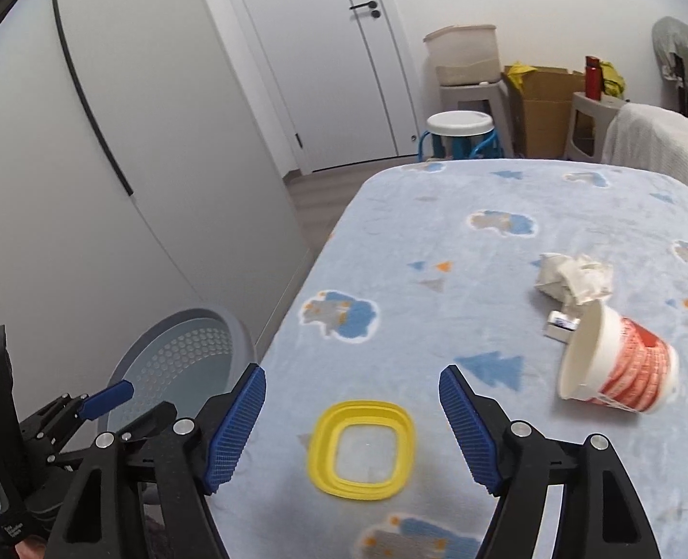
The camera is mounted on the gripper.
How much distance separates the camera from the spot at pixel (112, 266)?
46.1 cm

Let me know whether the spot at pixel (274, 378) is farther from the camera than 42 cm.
no

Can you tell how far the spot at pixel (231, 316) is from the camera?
31.6 cm

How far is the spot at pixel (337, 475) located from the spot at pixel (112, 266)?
56.7 cm

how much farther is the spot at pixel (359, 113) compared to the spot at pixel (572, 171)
124.1 cm

